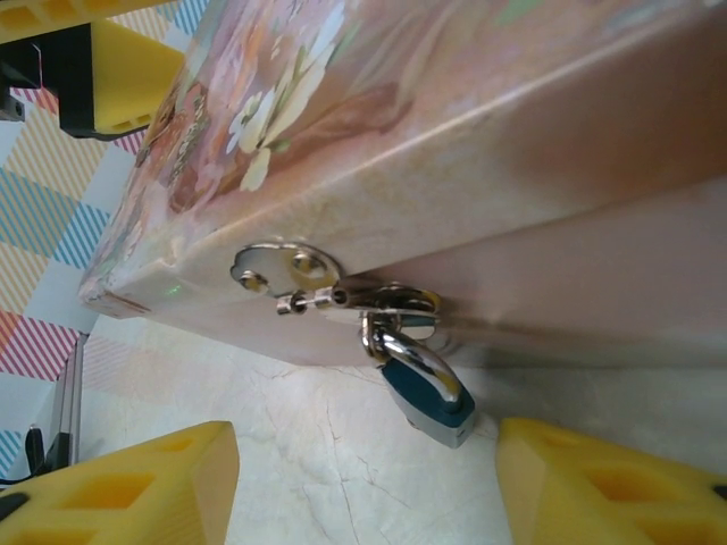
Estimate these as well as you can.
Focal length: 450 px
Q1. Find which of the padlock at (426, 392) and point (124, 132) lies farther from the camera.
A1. I think point (124, 132).

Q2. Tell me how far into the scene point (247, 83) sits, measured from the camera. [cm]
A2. 9.1 cm from the camera.

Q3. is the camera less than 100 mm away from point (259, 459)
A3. nope

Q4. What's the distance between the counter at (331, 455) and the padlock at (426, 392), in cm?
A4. Estimated: 7.8 cm.

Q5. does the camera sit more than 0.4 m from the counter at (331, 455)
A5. nope

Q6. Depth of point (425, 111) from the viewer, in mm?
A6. That's 40 mm.

